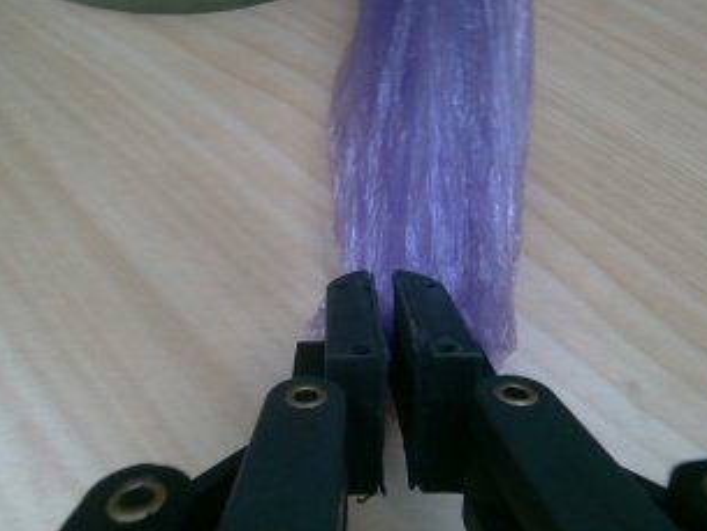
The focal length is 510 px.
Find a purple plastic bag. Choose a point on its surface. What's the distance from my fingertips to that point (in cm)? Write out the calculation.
Where the fingertips would meet: pixel (377, 303), depth ≈ 11.2 cm
Purple plastic bag: pixel (434, 75), depth ≈ 15.2 cm
Forward = object depth − fingertip depth = 15.2 − 11.2 = 4.0 cm
Right of the fingertips ≈ 2.1 cm
Down from the fingertips ≈ -6.6 cm
Total distance = √(forward² + right² + down²) = √(4.0² + 2.1² + (-6.6)²) = 8.0 cm
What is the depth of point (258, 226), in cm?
13.4
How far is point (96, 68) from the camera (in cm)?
16.0
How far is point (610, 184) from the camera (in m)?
0.152
